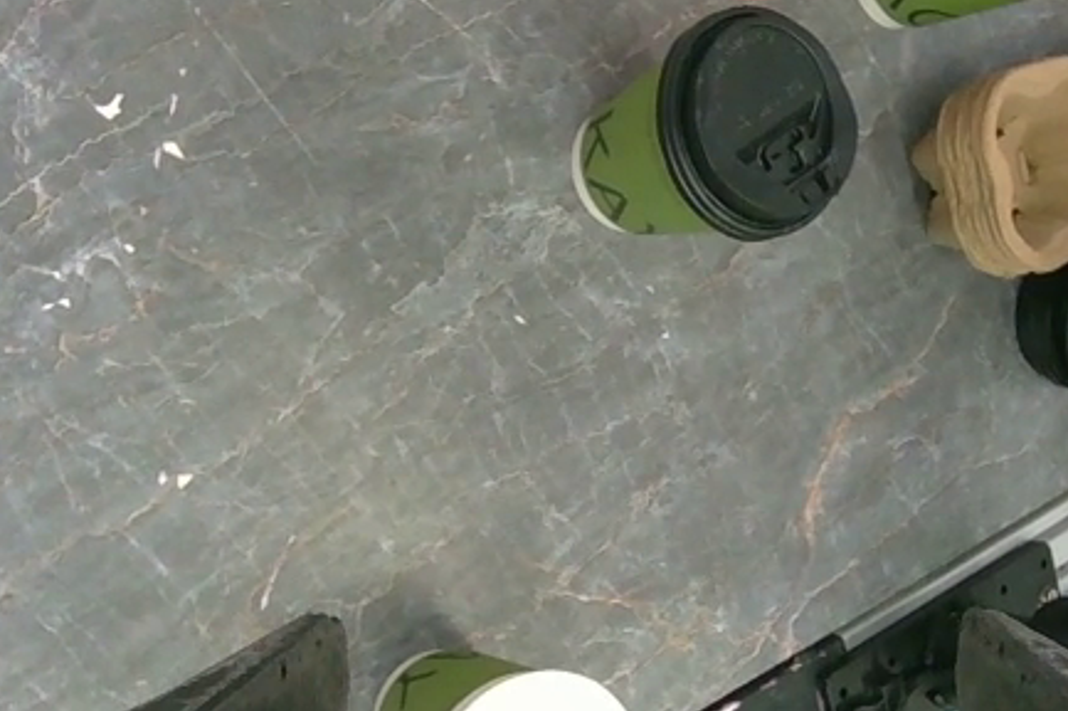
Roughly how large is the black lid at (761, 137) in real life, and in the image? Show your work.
Real size: about 8.7 cm
Edge pixels: (720, 13), (792, 231)
Size in pixels = sqrt((792 - 720)^2 + (231 - 13)^2) = 230 px
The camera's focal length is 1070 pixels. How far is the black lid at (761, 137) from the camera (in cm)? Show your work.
Depth = focal length * real size / size in pixels = 1070 * 8.7 / 230 = 40.5 cm
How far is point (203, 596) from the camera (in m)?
0.43
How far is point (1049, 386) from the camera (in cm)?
69.5
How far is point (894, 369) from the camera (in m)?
0.62
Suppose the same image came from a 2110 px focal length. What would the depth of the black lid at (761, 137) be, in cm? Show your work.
Depth = focal length * real size / size in pixels = 2110 * 8.7 / 230 = 79.8 cm
